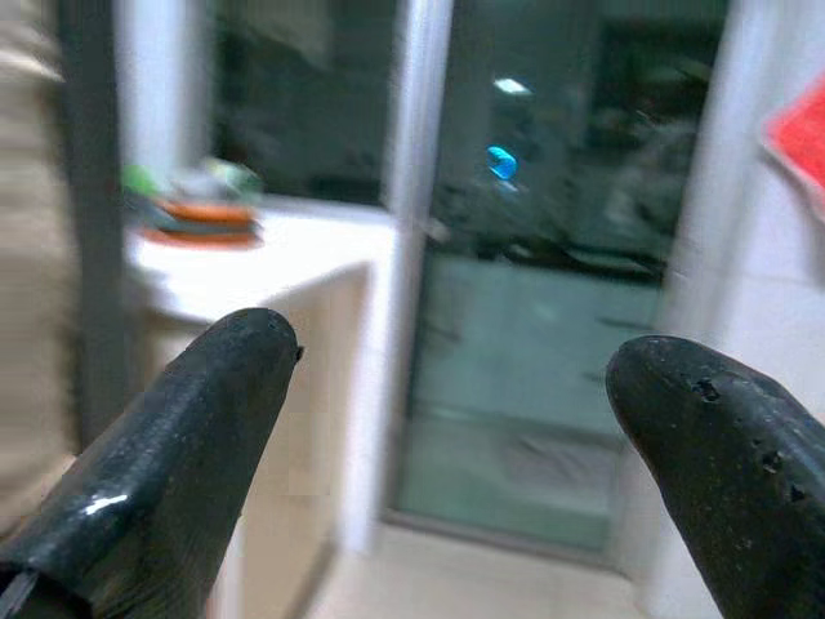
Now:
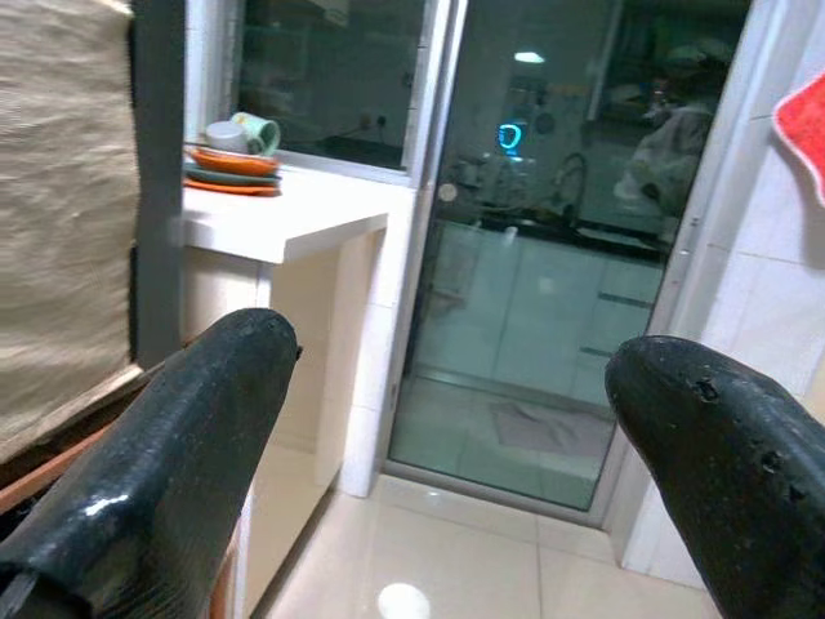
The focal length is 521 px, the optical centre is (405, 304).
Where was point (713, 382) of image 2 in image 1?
on the gripper
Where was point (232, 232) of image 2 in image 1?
[203, 289]
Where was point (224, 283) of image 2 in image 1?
hidden
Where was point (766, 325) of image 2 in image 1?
[775, 348]
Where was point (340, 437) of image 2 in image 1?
[338, 487]
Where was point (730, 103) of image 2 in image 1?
[718, 122]
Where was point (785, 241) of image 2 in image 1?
[788, 260]
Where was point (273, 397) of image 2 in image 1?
on the gripper
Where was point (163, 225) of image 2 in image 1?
[116, 293]
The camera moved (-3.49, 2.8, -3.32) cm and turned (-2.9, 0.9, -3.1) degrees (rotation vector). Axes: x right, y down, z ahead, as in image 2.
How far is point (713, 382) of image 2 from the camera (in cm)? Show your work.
In image 1: it moves with the camera, so can't triangulate
Depth by eye: about 7.0 cm
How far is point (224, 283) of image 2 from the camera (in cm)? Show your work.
In image 1: hidden, so can't triangulate
Depth by eye: about 69.4 cm
